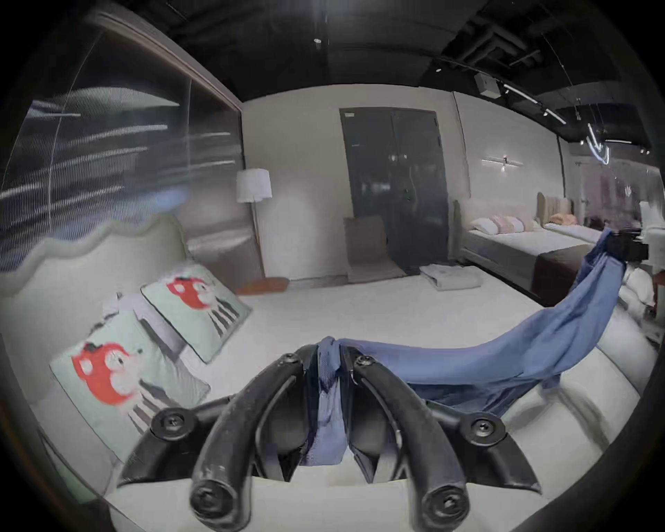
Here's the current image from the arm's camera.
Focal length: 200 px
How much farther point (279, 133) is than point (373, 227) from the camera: 0.43 metres.
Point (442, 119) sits 2.12 metres from the camera.
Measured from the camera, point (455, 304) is 0.78 metres away.
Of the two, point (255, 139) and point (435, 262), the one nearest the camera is point (255, 139).
